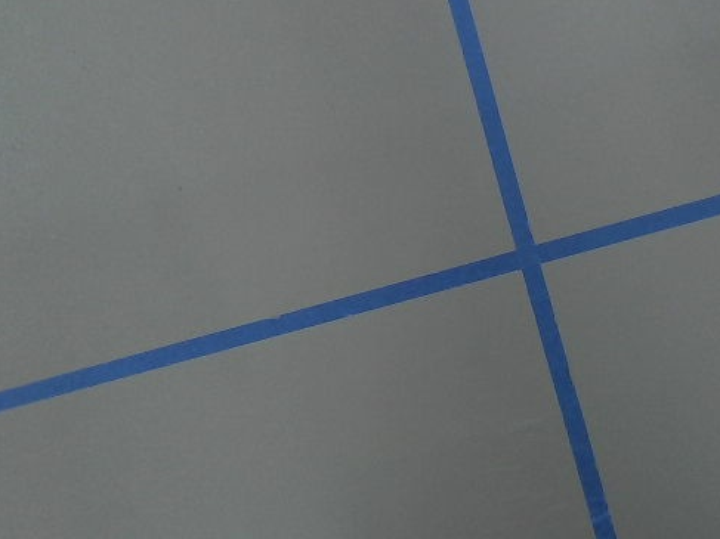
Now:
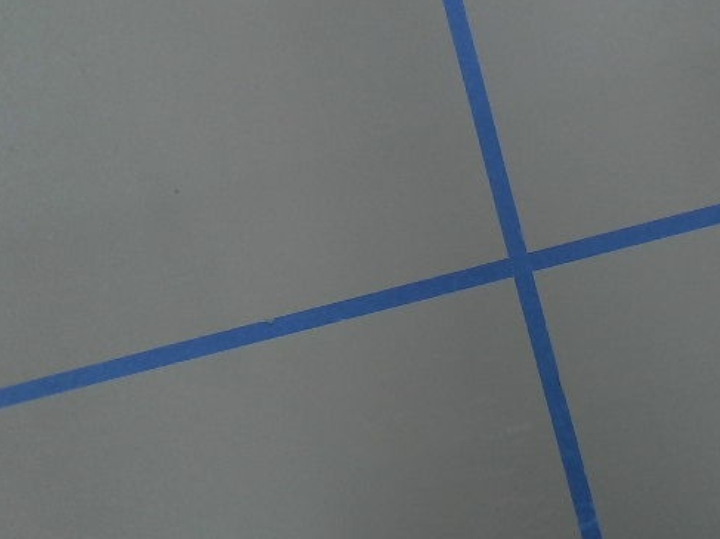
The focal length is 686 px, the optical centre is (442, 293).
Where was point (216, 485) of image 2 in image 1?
[225, 483]
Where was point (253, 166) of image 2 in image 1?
[257, 161]
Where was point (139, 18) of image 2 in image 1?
[139, 14]
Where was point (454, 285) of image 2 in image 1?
[462, 279]
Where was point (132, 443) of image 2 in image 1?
[139, 443]
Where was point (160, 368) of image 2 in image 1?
[166, 367]
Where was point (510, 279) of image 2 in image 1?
[518, 272]
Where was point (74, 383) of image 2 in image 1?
[80, 383]
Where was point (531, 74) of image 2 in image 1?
[536, 64]
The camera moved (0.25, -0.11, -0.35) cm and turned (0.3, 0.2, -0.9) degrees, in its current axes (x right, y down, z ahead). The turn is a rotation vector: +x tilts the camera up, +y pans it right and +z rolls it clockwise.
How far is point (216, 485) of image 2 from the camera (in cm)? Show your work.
In image 1: (225, 483)
Lens distortion: small
Without the rotation = (225, 483) rotated by (-0.3, -0.2, 0.9) degrees = (219, 484)
Shift in x = 219 − 216 = 3 px, too small to triangulate
Depth by eye ≈ 36.0 cm
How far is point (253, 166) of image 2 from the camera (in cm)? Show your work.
In image 1: (257, 161)
Lens distortion: small
Without the rotation = (257, 161) rotated by (-0.3, -0.2, 0.9) degrees = (257, 162)
Shift in x = 257 − 253 = 4 px, too small to triangulate
Depth by eye ≈ 36.3 cm
